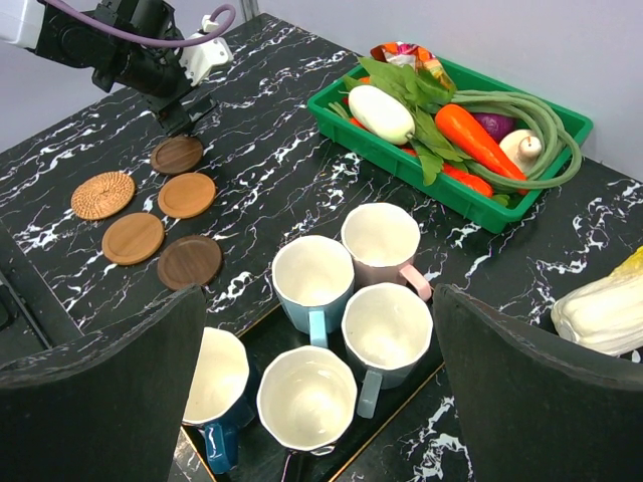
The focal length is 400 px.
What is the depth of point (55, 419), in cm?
6.5
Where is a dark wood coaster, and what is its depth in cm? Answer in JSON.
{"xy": [193, 260], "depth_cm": 54.4}
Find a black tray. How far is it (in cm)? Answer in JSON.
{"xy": [273, 335], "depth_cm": 47.3}
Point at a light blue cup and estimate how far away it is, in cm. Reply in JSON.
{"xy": [313, 273], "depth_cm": 42.2}
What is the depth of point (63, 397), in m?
0.067
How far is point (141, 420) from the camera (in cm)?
9.5
